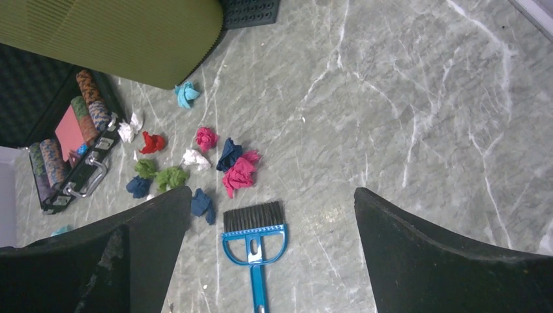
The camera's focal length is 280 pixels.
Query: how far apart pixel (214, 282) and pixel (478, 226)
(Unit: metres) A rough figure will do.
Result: 0.35m
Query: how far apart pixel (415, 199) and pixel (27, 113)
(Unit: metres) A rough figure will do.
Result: 0.85m
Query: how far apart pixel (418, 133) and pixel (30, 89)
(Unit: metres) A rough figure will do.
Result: 0.80m
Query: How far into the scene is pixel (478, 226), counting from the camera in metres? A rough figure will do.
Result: 0.28m
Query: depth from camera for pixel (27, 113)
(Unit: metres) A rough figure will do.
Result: 0.67m
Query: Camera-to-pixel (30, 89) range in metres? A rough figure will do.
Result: 0.63m
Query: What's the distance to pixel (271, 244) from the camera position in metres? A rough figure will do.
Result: 0.39m
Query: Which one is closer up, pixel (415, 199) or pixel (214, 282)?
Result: Pixel (415, 199)
